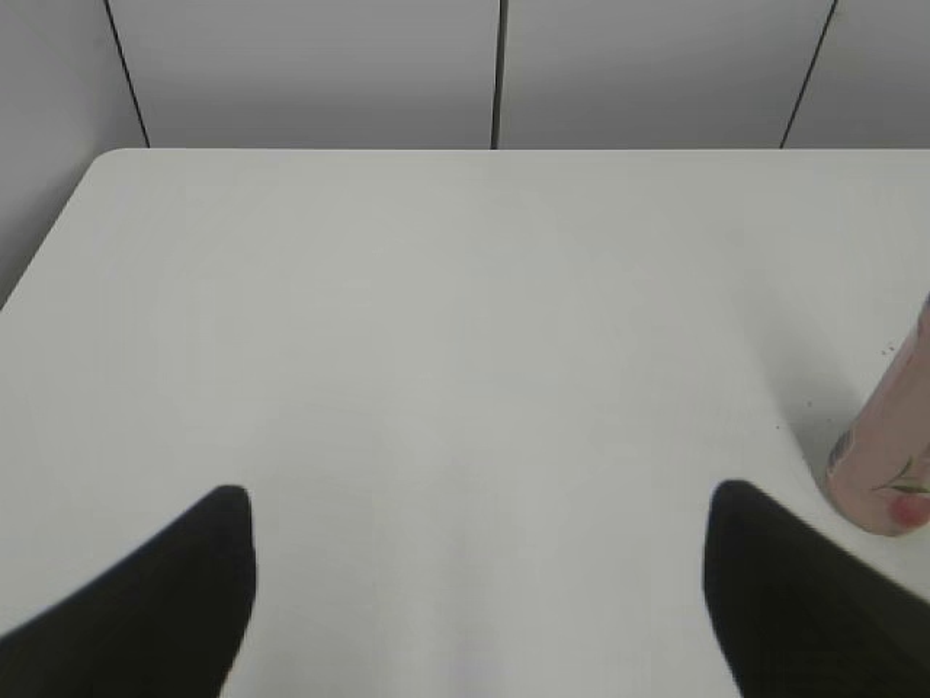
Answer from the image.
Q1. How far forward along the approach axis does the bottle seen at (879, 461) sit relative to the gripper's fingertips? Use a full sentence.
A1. Depth-wise, along the approach, the bottle seen at (879, 461) lies in front of the fingers by 24.5 cm.

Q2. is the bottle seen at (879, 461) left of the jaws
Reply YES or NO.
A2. NO

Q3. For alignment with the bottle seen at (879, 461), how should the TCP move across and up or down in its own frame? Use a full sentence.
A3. The in-plane displacement from the gripper axis to the bottle seen at (879, 461) amounts to 22.3 cm to the right and 13.6 cm down.

